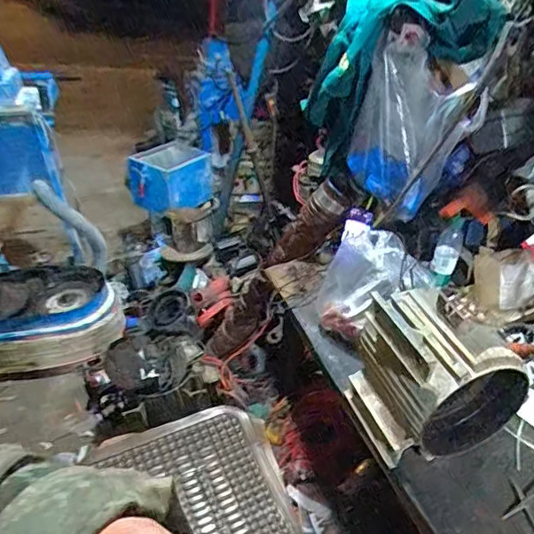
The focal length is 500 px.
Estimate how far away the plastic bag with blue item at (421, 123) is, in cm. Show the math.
Edges: (473, 82), (381, 208)
Actual span ≈ 39.0 cm
Apparent span = sqrt((473 - 381)^2 + (208 - 82)^2) = 156 px
Distance from the camera = focal length * actual span / apparent span = 500 * 39.0 / 156 = 125.0 cm
